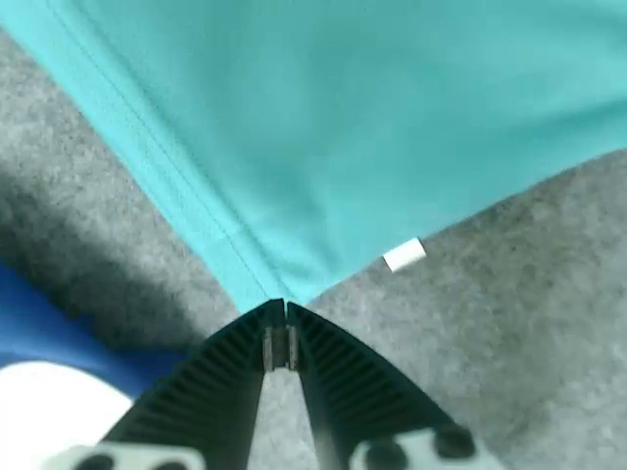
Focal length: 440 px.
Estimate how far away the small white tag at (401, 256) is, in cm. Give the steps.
Physical span ~ 1.6 cm
Endpoints: (386, 264), (424, 245)
Apparent span = sqrt((424 - 386)**2 + (264 - 245)**2) = 42 px
Distance = focal length * physical span / apparent span = 440 * 1.6 / 42 = 16.8 cm
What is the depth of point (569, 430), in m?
0.22
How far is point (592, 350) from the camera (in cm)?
19.6
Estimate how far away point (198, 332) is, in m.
0.18
